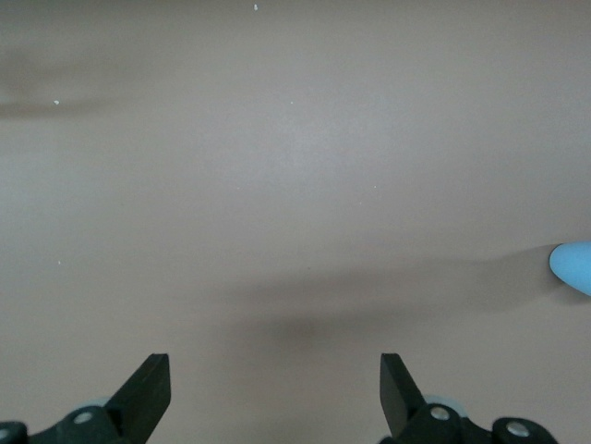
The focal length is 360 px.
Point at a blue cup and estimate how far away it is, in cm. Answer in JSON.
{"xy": [572, 267], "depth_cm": 46.5}
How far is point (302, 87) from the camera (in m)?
0.514
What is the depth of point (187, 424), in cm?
57.8
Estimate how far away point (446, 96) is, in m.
0.504
